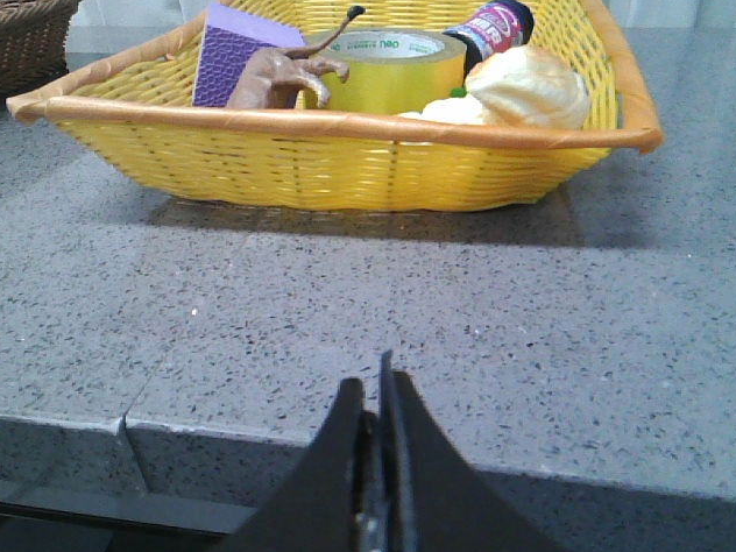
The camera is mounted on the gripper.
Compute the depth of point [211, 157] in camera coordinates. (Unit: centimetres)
27.0 cm.

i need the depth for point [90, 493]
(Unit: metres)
0.209 m.

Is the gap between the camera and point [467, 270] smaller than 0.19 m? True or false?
False.

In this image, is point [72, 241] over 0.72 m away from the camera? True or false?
False.

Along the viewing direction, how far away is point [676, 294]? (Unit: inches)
9.4 in.

